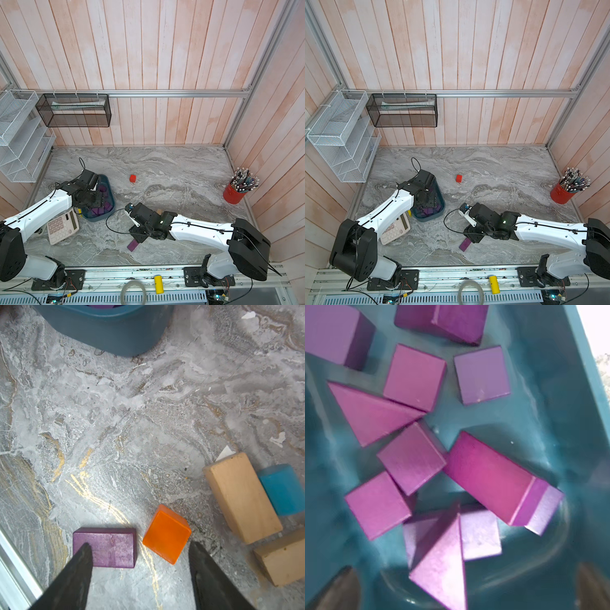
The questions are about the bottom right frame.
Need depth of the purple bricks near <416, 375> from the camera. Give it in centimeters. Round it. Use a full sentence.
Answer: The purple bricks near <416, 375> lies at roughly 15 centimeters from the camera.
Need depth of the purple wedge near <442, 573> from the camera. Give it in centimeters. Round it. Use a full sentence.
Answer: The purple wedge near <442, 573> lies at roughly 14 centimeters from the camera.
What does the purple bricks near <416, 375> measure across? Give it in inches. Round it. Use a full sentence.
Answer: The real-world width of the purple bricks near <416, 375> is close to 1 inch.
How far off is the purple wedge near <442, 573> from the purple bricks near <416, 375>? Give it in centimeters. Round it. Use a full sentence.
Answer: The purple bricks near <416, 375> and the purple wedge near <442, 573> sit about 10 centimeters from each other.
